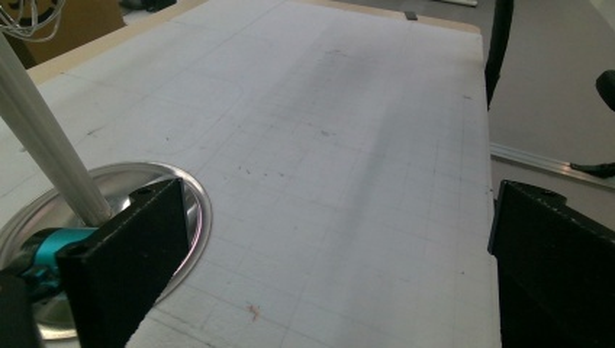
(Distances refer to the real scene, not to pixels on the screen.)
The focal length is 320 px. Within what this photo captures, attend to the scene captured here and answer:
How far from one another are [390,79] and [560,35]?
272.0 centimetres

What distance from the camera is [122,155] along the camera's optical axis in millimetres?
289

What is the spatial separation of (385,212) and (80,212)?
21.6cm

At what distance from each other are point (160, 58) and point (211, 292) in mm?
351

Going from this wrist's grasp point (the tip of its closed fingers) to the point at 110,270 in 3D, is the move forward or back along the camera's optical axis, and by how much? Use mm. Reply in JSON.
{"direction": "back", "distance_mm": 51}

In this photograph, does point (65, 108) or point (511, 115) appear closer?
point (65, 108)

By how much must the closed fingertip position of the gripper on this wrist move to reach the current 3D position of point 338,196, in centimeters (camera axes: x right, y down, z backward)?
(1.6, 1.2, -15.3)

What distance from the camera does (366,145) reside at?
1.034 feet

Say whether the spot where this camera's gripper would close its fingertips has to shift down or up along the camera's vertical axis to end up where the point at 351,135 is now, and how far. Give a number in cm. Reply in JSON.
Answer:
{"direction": "up", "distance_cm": 4.7}

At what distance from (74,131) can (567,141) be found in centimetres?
173.6

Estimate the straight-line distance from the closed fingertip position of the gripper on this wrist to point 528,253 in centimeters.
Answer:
5.9

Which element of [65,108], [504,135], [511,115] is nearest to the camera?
[65,108]

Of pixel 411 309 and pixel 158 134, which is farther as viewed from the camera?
pixel 158 134

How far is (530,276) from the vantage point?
78 millimetres

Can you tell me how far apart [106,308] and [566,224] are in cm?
9.7

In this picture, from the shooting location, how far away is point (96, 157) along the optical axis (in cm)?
28.6

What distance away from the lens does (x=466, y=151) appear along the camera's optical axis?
31.6 cm

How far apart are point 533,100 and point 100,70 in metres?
1.88

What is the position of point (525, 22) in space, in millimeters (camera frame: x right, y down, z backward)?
(1714, -1191, -2459)

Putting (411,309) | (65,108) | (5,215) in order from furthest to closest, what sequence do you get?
1. (65,108)
2. (5,215)
3. (411,309)

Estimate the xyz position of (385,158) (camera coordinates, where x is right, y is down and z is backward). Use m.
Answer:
(0.074, -0.014, -0.302)

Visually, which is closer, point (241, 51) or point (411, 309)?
point (411, 309)

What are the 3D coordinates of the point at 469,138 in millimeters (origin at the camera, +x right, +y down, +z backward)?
(170, -37, -331)

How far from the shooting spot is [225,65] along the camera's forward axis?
0.42 m

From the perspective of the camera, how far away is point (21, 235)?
21.5 cm

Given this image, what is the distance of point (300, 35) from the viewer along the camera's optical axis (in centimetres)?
50.2

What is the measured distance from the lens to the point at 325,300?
7.97 inches
